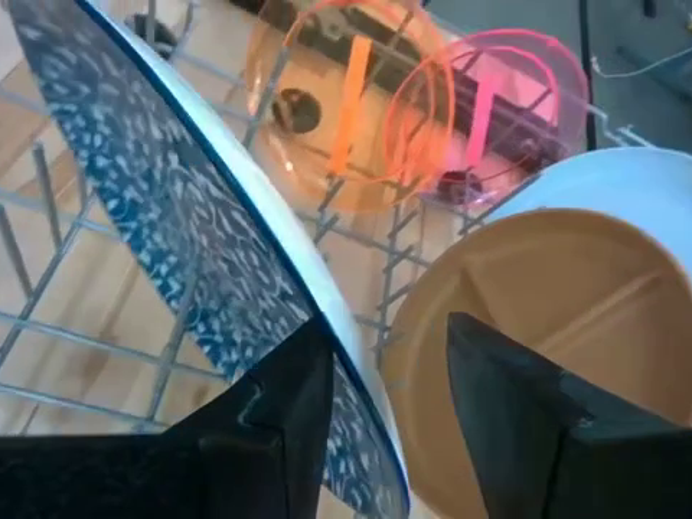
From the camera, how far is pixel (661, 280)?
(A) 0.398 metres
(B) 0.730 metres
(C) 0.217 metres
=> C
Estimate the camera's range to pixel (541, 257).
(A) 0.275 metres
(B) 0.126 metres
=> A
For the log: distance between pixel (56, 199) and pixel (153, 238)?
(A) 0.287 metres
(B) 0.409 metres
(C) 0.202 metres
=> C
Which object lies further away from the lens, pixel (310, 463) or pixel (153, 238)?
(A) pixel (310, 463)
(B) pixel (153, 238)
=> B
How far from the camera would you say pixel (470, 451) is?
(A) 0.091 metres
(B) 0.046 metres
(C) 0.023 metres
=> A
